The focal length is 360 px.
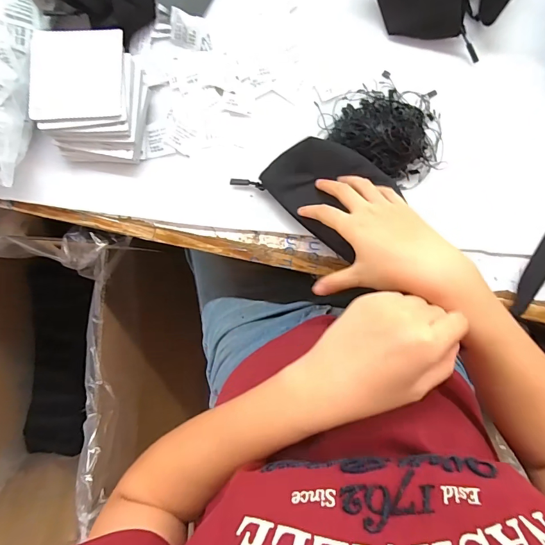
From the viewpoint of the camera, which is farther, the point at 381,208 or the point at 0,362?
the point at 0,362

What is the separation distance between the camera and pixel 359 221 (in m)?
0.327

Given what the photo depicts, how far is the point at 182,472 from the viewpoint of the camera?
0.988 ft

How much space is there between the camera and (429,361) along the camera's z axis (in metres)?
0.234

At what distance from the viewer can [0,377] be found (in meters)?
0.888

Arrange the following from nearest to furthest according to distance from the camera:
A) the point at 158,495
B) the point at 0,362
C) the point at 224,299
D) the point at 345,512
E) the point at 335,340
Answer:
the point at 345,512 < the point at 335,340 < the point at 158,495 < the point at 224,299 < the point at 0,362

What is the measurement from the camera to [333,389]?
0.790ft

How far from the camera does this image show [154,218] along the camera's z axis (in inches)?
18.16

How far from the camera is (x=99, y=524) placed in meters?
0.305

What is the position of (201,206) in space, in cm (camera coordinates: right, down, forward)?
(-8.9, -8.4, 45.2)

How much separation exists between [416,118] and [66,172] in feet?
1.443

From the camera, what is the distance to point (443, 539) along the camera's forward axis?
201 mm

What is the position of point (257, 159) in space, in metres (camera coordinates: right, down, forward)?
(-0.018, -0.140, 0.435)

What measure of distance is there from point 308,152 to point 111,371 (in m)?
0.518

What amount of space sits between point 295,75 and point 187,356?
59.2cm

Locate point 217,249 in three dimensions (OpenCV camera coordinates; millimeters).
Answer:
(-67, -30, 449)

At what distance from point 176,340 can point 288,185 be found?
0.487m

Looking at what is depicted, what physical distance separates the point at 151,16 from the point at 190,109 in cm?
12.8

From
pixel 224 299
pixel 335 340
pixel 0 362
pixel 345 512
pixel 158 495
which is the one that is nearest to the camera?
pixel 345 512

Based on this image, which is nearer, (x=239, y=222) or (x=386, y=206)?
(x=386, y=206)

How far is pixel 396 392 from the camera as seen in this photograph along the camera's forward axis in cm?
23.8

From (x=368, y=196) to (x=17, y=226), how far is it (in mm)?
1060

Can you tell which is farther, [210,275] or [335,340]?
[210,275]
